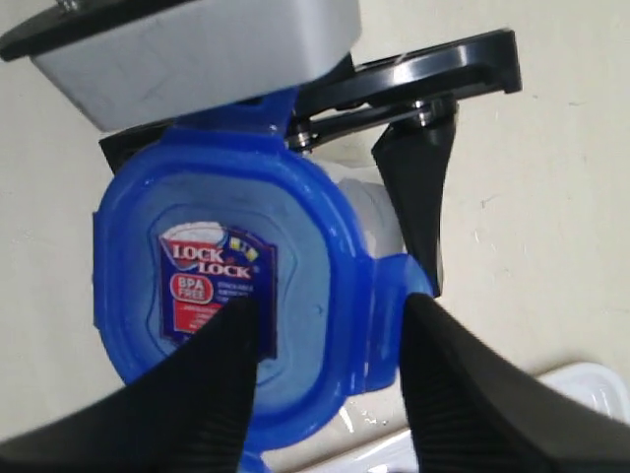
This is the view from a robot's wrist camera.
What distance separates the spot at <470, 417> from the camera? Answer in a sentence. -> The camera is 71 mm from the spot at <470, 417>.
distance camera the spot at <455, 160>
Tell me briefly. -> Depth: 301 mm.
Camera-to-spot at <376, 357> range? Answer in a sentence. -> That's 114 mm.
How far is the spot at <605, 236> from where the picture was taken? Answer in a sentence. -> The spot at <605, 236> sits about 315 mm away.
